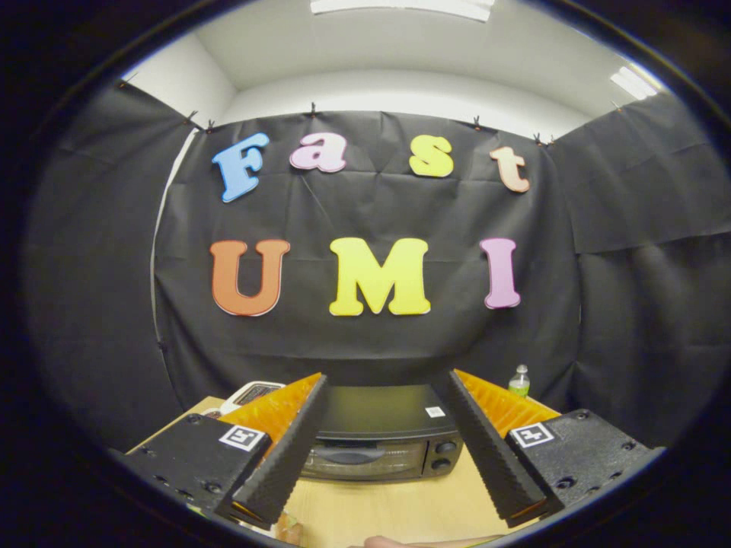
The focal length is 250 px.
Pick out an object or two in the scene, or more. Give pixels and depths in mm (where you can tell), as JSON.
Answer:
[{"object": "toaster oven", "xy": [382, 445], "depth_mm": 298}, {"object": "wooden table", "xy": [382, 510]}]

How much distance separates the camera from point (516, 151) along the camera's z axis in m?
0.916

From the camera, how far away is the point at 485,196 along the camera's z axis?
87.5cm

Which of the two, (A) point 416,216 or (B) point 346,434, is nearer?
(B) point 346,434

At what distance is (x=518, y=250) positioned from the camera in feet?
2.700

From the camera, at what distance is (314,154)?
2.895 feet

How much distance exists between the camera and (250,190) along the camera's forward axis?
2.763 ft

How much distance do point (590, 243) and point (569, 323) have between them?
41.9cm

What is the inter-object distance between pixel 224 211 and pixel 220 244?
0.159 m

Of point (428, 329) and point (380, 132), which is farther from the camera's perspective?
point (380, 132)

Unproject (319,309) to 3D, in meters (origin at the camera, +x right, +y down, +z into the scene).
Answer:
(-0.153, 0.132, 0.791)

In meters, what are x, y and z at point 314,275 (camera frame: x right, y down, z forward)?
(-0.173, 0.004, 0.812)

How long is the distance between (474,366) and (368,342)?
1.342ft

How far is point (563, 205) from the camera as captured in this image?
833 mm

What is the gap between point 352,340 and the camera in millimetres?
778

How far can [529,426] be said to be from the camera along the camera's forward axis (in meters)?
0.056

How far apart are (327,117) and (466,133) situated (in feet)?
2.244

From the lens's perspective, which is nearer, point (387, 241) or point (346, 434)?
point (346, 434)
